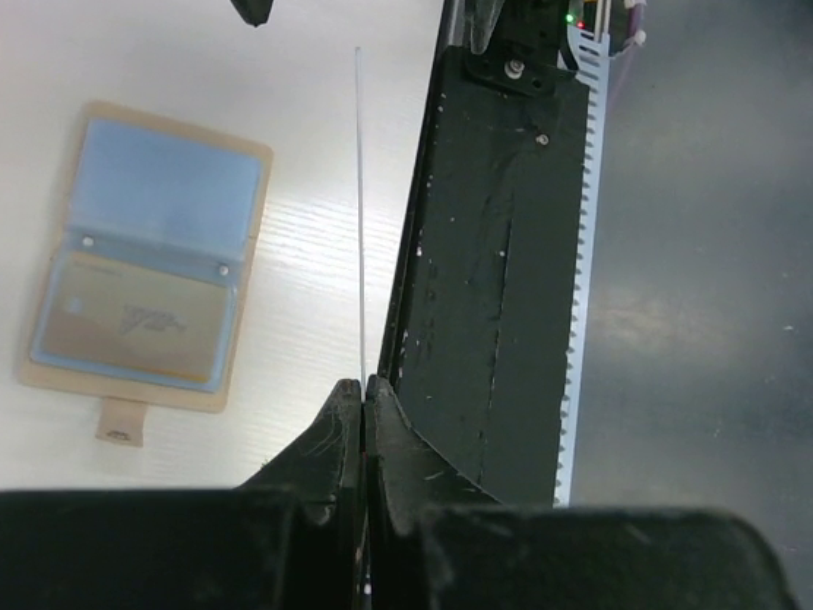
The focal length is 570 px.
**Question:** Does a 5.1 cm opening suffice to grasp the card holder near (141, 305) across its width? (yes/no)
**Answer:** No.

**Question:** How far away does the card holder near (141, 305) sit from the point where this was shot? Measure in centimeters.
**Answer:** The card holder near (141, 305) sits 30.6 cm from the camera.

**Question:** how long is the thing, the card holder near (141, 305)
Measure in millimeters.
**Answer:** The object referred to as the card holder near (141, 305) is roughly 160 mm long.

